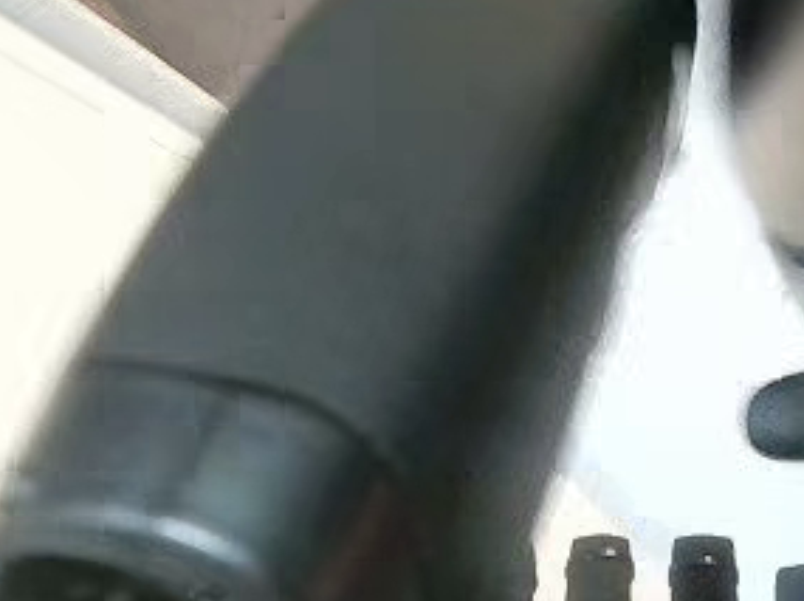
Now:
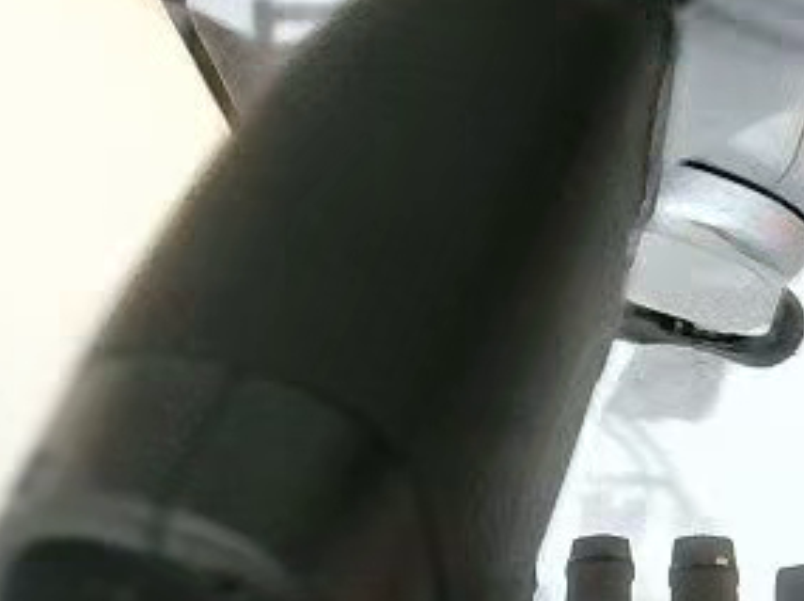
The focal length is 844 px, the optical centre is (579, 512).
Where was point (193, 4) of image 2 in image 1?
hidden
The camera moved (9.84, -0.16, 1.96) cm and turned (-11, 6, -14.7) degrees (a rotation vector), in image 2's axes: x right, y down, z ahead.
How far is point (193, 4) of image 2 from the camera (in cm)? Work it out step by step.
In image 1: hidden, so can't triangulate
Depth by eye: about 70.6 cm
